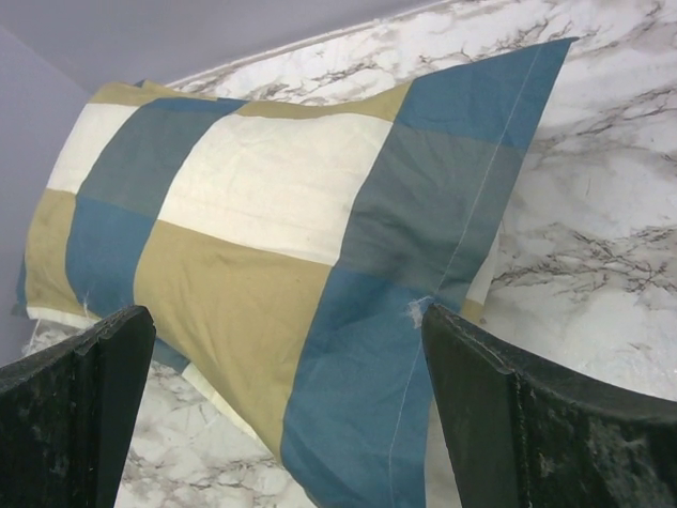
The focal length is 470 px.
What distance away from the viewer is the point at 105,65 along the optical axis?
85.2 centimetres

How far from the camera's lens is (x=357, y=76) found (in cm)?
65.1

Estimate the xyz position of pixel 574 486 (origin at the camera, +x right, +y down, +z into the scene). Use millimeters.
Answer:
(34, 33, 68)

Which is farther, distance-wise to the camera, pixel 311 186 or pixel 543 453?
pixel 311 186

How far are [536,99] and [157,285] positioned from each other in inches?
13.67

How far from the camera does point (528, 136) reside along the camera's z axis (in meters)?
0.357

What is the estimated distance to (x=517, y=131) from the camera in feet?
1.175

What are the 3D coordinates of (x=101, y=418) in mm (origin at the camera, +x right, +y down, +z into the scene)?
(-57, 39, 106)

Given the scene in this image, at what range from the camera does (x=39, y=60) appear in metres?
0.838

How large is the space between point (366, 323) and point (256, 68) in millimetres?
573

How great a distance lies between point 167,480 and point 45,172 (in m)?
0.635

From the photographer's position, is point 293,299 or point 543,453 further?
point 293,299

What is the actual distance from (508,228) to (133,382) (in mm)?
422

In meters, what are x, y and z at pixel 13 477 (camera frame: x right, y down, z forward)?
(-0.055, 0.038, 0.074)

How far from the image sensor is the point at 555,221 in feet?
1.508

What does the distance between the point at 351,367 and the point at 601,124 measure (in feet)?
1.174

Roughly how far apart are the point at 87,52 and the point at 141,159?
1.654ft

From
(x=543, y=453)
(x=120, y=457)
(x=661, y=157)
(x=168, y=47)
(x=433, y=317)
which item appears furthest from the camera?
(x=168, y=47)

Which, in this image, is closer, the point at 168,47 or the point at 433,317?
the point at 433,317

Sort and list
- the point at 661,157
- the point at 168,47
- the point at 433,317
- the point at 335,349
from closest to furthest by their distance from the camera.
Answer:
the point at 433,317, the point at 335,349, the point at 661,157, the point at 168,47

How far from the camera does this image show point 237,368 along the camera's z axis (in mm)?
351

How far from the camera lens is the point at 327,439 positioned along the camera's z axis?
0.313 metres

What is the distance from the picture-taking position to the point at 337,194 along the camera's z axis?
36.4cm
